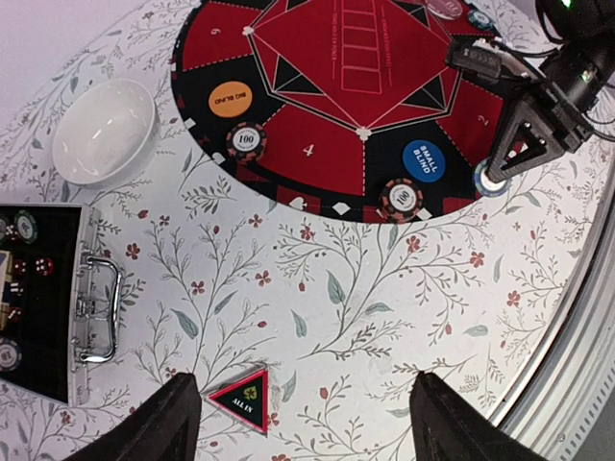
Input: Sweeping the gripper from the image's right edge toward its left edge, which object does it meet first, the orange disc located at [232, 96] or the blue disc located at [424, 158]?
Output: the blue disc
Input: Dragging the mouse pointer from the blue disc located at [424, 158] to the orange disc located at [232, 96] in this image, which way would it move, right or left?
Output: left
